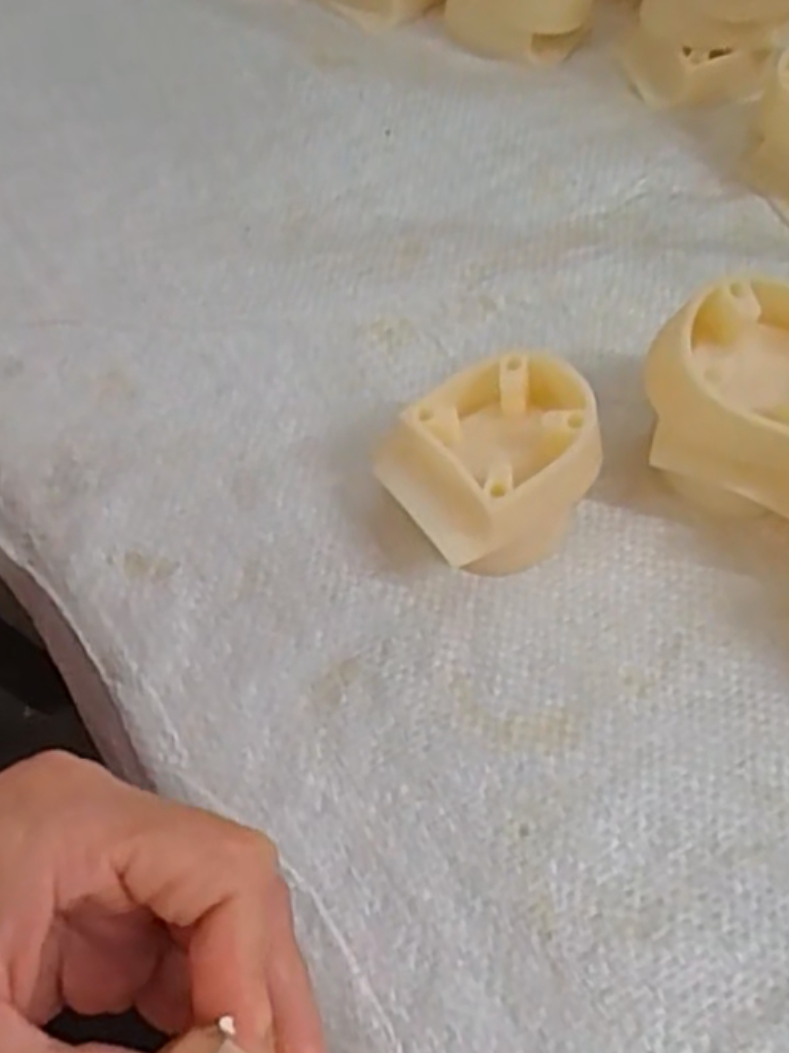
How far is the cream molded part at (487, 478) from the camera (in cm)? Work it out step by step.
Endpoints: (418, 529), (590, 387)
True size ≈ 6.6 cm
Size in the image = √((590 − 418)² + (529 − 387)²) = 223 px
Focal length ≈ 950 px
Distance = focal length × true size ÷ size in the image = 950 × 6.6 ÷ 223 = 28.1 cm
